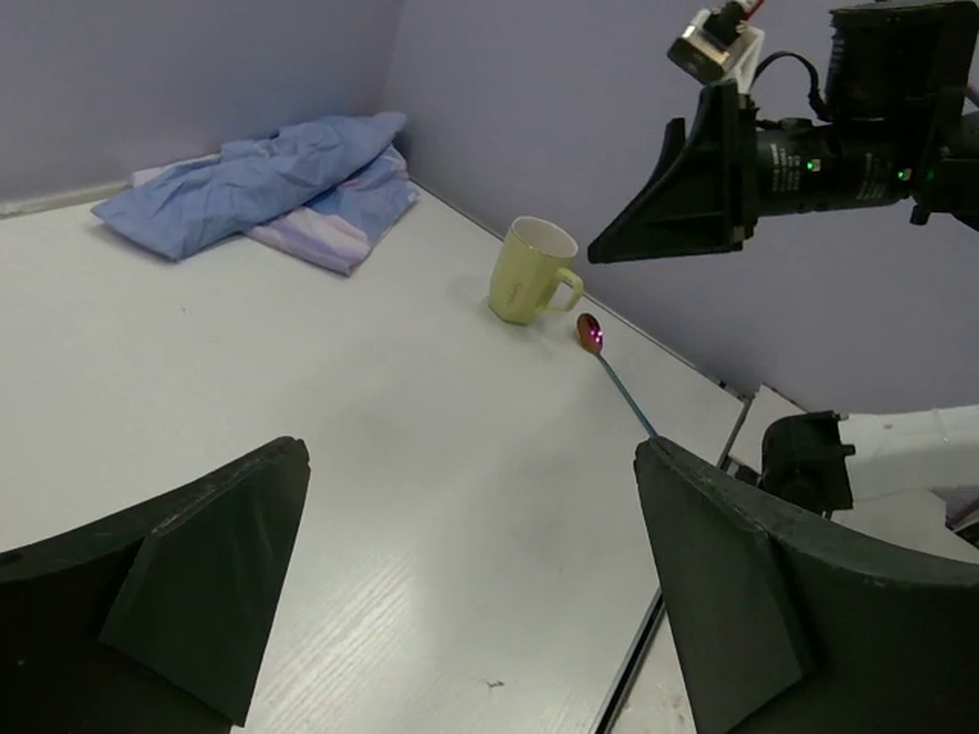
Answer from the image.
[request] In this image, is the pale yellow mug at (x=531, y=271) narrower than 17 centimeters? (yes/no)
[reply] yes
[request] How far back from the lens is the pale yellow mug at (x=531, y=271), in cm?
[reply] About 67.8 centimeters from the camera.
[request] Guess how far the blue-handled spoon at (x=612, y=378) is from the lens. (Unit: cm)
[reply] Roughly 72.9 centimeters from the viewpoint.
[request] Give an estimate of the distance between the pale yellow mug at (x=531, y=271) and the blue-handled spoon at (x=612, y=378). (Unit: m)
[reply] They're about 0.166 meters apart.
